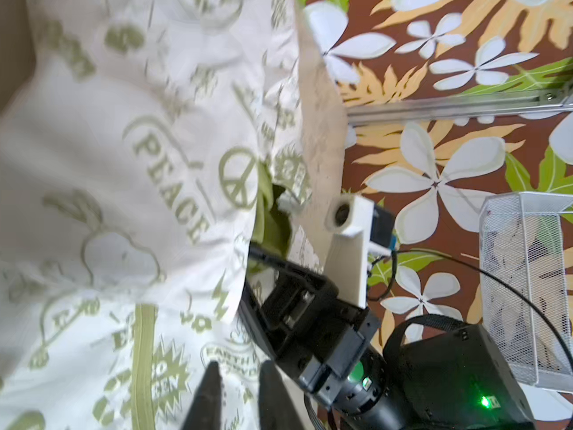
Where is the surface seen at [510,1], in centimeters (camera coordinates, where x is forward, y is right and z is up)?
(44.1, 28.9, 26.4)

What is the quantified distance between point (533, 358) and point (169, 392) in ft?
2.223

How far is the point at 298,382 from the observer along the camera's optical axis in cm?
18.6

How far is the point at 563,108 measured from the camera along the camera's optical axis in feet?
2.085

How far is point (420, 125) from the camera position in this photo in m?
0.729

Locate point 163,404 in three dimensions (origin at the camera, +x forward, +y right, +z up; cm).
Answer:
(7.1, -3.1, -4.4)

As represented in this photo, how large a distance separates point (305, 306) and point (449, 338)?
104 millimetres

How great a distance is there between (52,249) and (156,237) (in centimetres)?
3.6

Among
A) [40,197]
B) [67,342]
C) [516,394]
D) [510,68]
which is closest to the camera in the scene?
[40,197]

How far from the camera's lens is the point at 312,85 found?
469 millimetres

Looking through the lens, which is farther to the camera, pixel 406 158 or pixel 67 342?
pixel 406 158

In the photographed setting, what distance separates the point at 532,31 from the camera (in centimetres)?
49.1

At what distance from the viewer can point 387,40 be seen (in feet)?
1.716

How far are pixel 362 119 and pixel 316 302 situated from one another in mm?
627

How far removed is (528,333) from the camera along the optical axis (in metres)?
0.596

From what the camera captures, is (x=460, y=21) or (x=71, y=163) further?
(x=460, y=21)

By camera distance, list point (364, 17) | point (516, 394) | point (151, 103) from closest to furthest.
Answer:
point (151, 103), point (516, 394), point (364, 17)

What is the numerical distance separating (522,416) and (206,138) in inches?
9.40

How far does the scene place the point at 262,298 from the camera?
0.777ft

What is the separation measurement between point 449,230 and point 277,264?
1.841ft

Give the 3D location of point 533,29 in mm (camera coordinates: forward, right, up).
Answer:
(488, 349, 252)

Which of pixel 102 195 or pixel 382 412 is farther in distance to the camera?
pixel 382 412

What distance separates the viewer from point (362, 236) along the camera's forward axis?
24.7 centimetres
